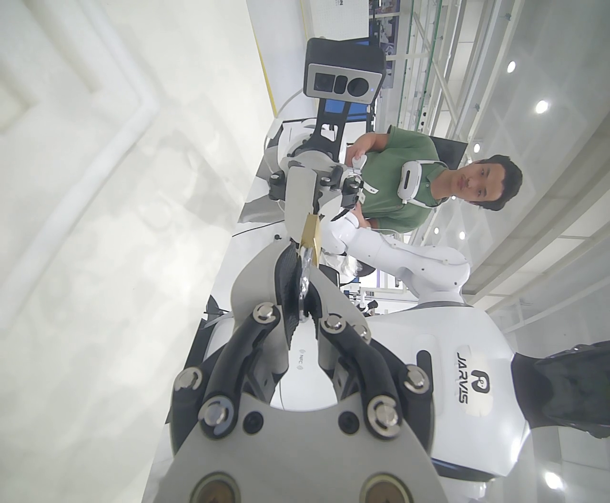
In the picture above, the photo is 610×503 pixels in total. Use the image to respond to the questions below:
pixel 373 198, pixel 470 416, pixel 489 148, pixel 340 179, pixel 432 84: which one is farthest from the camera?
pixel 432 84

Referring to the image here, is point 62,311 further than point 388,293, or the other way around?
point 388,293

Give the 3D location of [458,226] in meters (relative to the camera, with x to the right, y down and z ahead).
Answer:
(3.378, -0.728, 4.738)

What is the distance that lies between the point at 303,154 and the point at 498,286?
16.146 feet

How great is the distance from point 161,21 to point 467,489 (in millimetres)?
864

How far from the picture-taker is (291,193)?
0.186m

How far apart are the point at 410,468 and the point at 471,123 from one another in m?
5.617

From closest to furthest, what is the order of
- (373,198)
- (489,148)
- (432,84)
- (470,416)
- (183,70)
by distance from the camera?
(470,416) < (183,70) < (373,198) < (489,148) < (432,84)

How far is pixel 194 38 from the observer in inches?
15.24

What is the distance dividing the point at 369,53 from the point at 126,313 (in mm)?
413

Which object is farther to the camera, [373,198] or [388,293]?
[388,293]

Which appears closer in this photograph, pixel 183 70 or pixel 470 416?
pixel 470 416

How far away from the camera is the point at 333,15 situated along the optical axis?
268.4 cm

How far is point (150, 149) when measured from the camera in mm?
330

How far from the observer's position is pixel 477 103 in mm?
3798

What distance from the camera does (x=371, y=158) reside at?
104.2cm

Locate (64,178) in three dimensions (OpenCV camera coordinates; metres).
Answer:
(-0.227, -0.079, 0.204)

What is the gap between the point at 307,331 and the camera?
1.634ft

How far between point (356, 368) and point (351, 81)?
0.220m

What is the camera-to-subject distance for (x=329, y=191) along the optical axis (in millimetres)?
195

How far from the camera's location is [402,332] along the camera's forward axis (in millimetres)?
416

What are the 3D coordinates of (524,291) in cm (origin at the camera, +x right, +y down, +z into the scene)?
(369.2, 50.1, 352.4)

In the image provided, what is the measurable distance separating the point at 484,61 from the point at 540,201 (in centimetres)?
253.6
